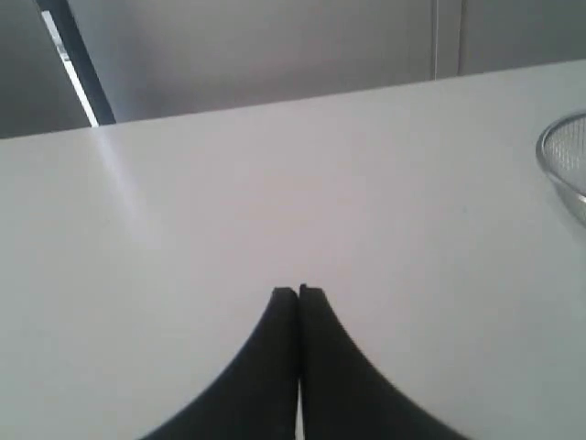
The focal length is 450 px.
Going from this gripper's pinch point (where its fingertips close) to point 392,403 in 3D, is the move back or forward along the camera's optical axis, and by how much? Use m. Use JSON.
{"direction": "back", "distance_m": 0.052}

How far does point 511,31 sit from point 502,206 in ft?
2.108

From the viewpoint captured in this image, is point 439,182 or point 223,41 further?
point 223,41

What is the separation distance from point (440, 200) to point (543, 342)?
0.173 m

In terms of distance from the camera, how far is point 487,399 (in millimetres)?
256

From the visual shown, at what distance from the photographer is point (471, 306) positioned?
0.315 meters

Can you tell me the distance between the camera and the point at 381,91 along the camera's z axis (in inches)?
28.30

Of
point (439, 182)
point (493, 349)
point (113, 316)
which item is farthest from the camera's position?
point (439, 182)

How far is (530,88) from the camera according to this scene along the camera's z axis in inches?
25.04

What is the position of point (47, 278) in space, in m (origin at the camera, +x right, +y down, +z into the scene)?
(-0.221, 0.071, 0.412)

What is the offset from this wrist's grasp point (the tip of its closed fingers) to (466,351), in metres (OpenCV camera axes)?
(0.108, 0.063, 0.165)

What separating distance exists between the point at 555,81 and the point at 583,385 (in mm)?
522

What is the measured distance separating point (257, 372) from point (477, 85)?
692mm

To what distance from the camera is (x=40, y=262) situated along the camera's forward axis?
435 mm

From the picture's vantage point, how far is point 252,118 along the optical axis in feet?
2.279

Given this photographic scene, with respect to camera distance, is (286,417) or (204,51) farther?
(204,51)

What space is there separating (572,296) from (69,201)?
0.512 meters

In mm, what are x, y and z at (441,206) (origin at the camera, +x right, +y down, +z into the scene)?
(140, 6, 422)

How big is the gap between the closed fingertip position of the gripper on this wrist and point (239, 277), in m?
0.263

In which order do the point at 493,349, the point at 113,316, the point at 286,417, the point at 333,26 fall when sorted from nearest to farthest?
the point at 286,417
the point at 493,349
the point at 113,316
the point at 333,26

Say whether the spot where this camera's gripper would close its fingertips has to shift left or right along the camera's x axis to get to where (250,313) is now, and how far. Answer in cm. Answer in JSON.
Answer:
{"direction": "left", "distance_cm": 3.3}

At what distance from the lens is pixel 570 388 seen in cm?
25.4

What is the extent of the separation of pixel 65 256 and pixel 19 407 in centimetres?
17.0

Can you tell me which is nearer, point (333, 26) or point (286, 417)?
point (286, 417)

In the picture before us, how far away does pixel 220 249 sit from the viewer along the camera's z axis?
1.353 ft

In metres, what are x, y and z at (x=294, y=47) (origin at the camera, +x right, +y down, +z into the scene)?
(0.006, -0.308, 0.912)

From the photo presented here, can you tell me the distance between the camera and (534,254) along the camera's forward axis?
0.350 m
